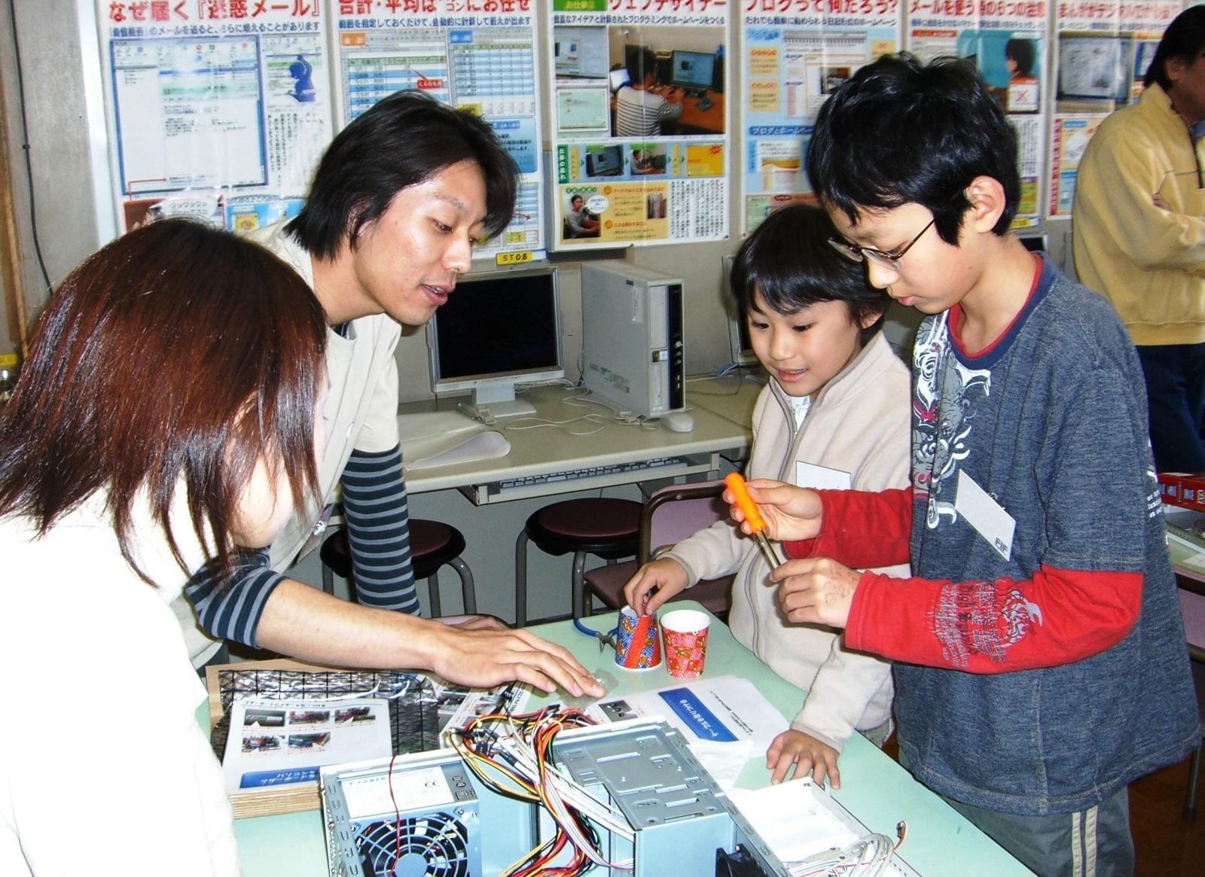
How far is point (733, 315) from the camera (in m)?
3.426
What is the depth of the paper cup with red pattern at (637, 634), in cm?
149.7
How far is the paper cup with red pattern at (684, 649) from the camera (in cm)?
146.2
